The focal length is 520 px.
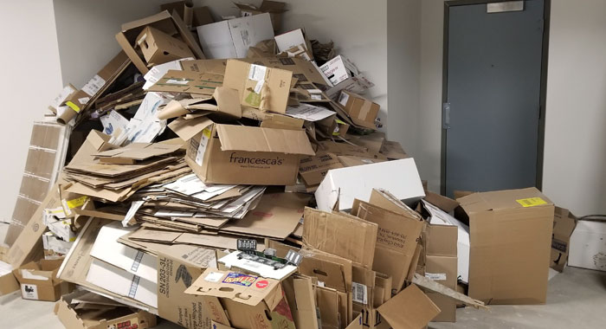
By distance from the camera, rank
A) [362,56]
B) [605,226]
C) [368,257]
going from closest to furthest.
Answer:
[368,257]
[605,226]
[362,56]

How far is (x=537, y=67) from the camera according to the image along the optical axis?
395 cm

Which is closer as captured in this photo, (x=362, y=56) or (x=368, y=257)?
(x=368, y=257)

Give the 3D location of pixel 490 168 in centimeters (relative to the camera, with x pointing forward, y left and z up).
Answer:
(427, -155, -3)

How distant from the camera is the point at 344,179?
265 centimetres

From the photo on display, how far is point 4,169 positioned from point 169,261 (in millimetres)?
2788

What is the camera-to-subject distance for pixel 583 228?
3.40m

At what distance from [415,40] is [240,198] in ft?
7.62

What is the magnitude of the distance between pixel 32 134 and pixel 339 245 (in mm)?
2943

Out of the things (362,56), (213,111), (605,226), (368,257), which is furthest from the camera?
(362,56)

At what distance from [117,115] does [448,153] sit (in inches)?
106

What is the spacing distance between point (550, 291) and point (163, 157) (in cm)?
243

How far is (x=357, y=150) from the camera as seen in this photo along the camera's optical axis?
3.48m

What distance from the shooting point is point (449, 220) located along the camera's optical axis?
2.96m

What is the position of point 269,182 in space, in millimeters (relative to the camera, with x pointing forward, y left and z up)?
(2855, 184, -98)

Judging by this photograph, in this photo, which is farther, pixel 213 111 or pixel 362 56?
pixel 362 56

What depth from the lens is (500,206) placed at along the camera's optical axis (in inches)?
114

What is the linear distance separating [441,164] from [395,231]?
2324 mm

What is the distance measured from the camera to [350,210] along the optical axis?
2.59m

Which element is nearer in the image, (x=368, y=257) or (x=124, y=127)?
(x=368, y=257)

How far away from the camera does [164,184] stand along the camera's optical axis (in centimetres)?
280

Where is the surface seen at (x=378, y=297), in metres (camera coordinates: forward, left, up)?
(2.25, -0.33, -0.58)

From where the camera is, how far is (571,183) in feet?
12.5
